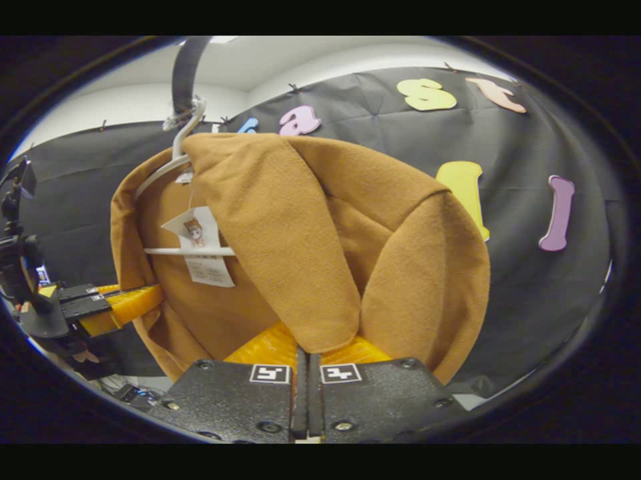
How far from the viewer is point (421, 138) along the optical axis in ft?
1.454

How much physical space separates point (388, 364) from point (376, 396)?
0.022 m

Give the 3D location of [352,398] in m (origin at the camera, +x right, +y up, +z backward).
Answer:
(0.013, -0.060, -0.046)

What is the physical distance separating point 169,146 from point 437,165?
3.774ft

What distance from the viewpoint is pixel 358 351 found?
8.9cm

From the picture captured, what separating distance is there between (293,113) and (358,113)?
11.05 inches

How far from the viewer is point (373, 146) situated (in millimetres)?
545

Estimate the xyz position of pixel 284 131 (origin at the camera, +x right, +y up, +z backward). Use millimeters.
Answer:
(-135, 507, -693)

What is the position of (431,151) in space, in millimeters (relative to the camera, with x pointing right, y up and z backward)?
(319, 291, -442)

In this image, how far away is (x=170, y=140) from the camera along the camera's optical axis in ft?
2.181

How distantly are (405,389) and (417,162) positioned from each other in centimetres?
59.4

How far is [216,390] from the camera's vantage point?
4.3cm

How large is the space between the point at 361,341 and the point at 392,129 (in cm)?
62.8

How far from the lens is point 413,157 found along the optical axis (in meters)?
0.484

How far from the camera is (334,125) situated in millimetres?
585

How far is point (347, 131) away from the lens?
572 mm

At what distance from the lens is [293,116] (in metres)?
0.654
